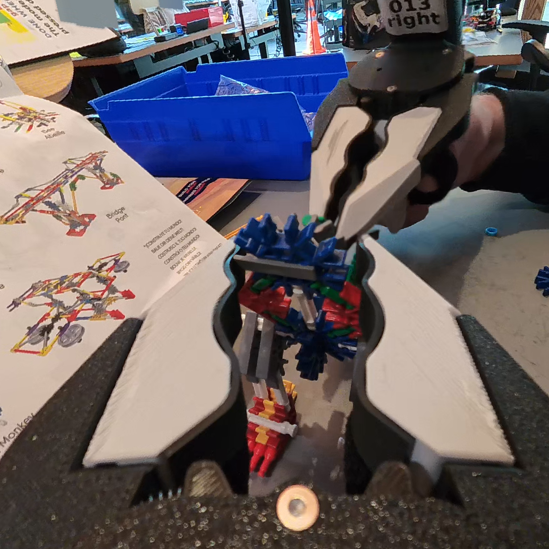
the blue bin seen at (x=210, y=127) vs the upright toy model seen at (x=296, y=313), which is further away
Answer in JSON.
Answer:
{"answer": "blue bin"}
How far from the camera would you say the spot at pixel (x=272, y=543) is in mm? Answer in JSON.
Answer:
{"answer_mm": 48}
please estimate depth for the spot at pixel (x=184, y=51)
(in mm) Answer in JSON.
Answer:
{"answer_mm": 2437}
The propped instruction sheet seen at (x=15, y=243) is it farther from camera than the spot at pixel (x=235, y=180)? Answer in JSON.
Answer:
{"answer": false}
